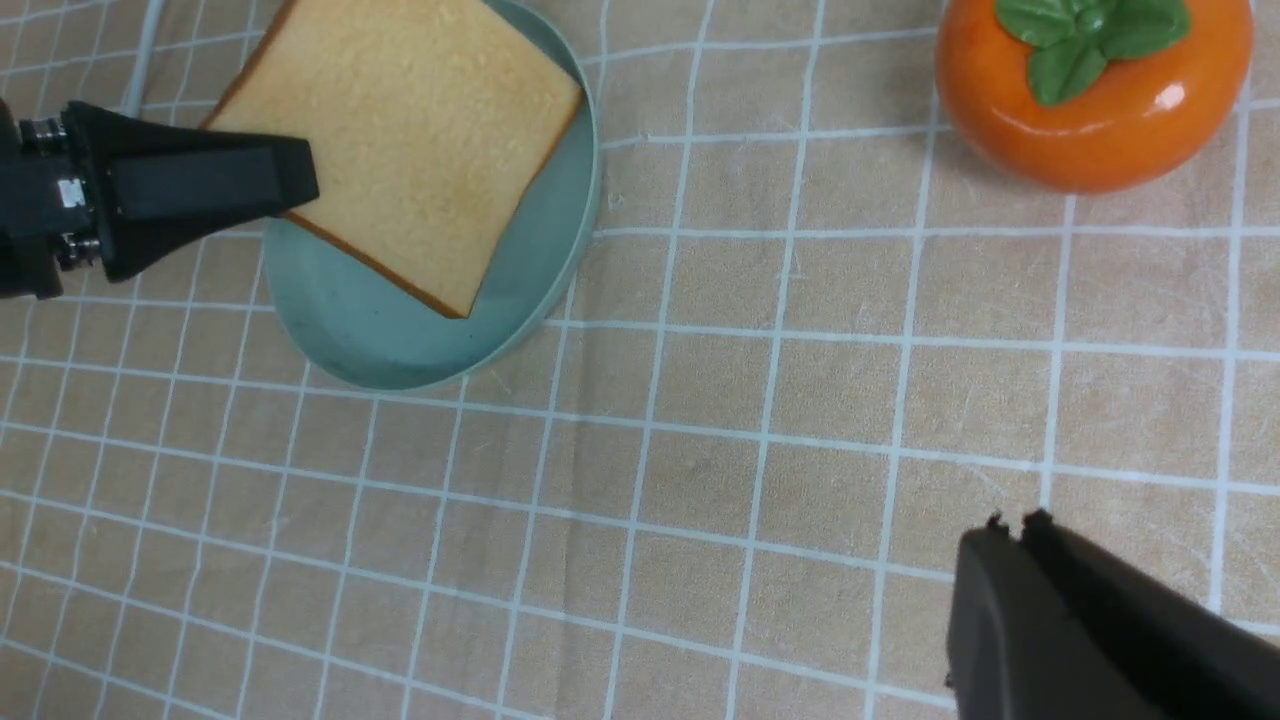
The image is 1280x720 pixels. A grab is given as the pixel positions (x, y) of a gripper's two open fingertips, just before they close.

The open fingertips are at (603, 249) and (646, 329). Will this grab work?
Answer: No

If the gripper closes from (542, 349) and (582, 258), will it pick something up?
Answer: No

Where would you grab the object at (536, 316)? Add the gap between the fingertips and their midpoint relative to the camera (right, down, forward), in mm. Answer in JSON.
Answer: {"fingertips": [[548, 272], [596, 303]], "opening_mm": 29, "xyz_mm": [-37, -38, 382]}

